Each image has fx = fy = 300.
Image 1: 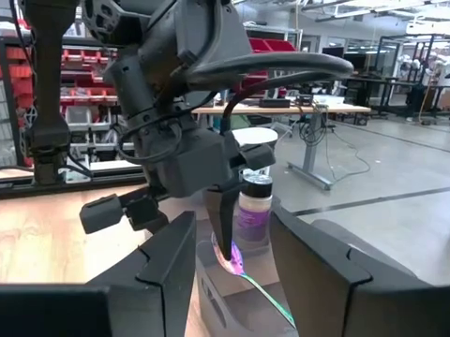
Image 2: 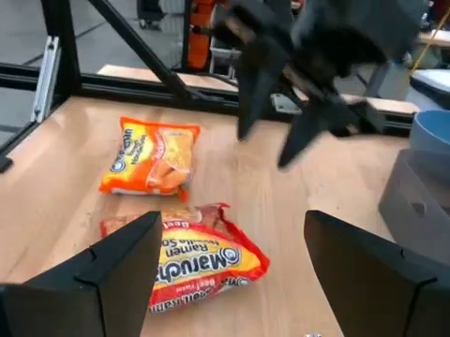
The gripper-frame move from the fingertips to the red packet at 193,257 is 19 mm to the left, 107 mm down and 122 mm forward.
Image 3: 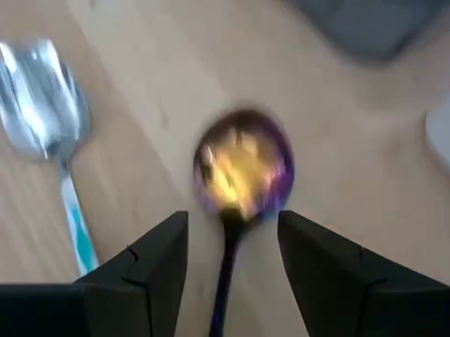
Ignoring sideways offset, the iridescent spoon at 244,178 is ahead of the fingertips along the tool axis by 16 mm.
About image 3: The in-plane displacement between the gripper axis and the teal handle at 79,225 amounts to 60 mm to the left and 7 mm down.
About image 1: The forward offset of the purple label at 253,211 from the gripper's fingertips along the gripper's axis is 284 mm.
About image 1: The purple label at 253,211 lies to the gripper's right.
